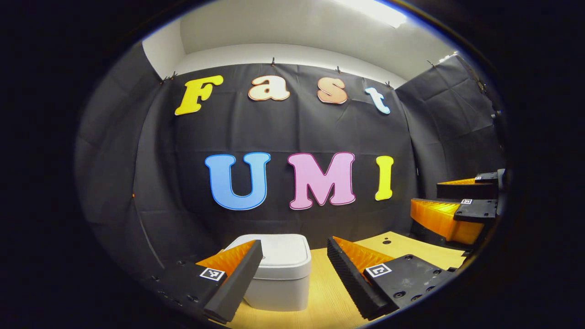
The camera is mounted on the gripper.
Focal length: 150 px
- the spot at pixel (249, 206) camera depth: 667 millimetres.
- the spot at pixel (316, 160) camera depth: 707 millimetres.
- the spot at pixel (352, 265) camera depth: 77 millimetres.
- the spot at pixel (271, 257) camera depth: 265 millimetres.
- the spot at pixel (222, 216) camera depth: 659 millimetres.
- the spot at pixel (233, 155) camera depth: 664 millimetres.
